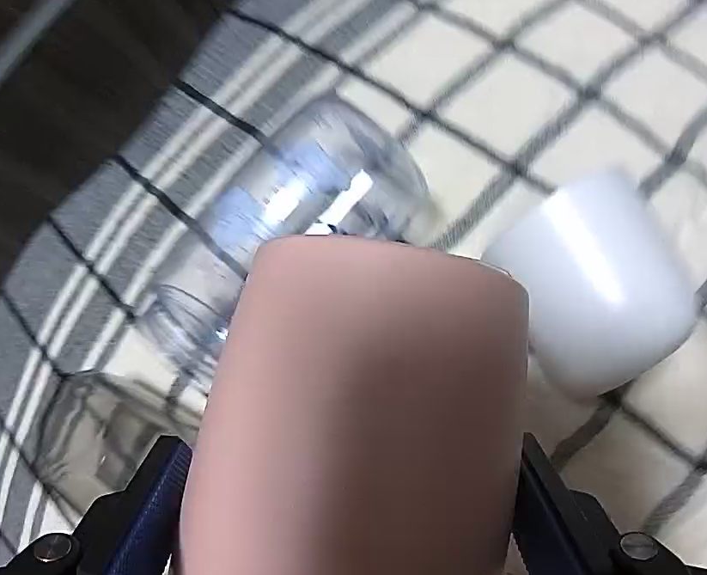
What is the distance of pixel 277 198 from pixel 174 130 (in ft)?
0.512

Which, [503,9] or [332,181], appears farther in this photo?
[503,9]

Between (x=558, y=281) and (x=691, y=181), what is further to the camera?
(x=691, y=181)

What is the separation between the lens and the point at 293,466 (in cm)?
7.8

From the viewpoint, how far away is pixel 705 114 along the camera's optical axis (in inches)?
8.39

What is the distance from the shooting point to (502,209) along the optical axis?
0.232 metres

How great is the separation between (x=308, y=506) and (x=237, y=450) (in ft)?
0.051

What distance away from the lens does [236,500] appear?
8.0cm

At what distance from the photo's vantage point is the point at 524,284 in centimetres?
17.0

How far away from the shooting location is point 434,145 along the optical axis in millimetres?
250

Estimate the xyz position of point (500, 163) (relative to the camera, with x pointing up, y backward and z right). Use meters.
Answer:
(0.059, -0.238, 0.069)

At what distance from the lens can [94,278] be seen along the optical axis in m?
0.289

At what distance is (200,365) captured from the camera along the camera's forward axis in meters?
0.197

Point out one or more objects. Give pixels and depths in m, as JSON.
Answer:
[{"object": "matte dusty-pink cup", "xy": [350, 497], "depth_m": 0.076}]

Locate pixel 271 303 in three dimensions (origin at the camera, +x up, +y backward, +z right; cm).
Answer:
(-0.3, -9.2, -1.4)

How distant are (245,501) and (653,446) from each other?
0.595ft

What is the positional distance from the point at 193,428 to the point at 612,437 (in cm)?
19.4

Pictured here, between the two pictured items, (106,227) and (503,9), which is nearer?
(503,9)
